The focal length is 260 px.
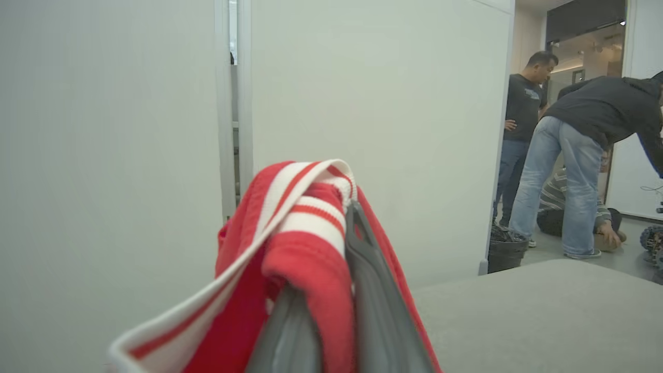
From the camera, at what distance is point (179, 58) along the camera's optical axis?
0.60 metres

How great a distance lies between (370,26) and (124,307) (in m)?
1.02

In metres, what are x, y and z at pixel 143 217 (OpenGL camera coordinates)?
(-0.464, -0.076, -0.619)

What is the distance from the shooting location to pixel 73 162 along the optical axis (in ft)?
1.81

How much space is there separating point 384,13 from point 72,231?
1.01 meters

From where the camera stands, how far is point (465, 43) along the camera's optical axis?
2.866 feet

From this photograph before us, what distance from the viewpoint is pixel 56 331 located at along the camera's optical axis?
579 mm

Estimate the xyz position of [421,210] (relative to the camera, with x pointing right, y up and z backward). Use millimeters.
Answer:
(326, -83, -912)

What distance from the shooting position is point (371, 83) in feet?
2.55

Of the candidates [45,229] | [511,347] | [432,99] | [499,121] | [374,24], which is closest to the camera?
[511,347]

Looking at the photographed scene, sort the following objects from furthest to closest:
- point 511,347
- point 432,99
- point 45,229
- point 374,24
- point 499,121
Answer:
point 499,121, point 432,99, point 374,24, point 45,229, point 511,347

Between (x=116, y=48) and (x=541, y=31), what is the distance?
498.0 centimetres

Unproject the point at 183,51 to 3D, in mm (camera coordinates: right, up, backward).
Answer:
(-354, 327, -599)

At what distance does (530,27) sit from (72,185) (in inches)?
197.35

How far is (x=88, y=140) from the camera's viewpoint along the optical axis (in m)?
0.56

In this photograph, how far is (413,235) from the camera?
91.6 centimetres

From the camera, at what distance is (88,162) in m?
0.56

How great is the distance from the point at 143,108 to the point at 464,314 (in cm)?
81.2

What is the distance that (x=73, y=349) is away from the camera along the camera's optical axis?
0.60 meters

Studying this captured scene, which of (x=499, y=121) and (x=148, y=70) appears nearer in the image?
(x=148, y=70)

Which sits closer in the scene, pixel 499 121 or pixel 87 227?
pixel 87 227

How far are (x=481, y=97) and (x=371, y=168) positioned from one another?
0.52 metres

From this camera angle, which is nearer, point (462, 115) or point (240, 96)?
point (240, 96)
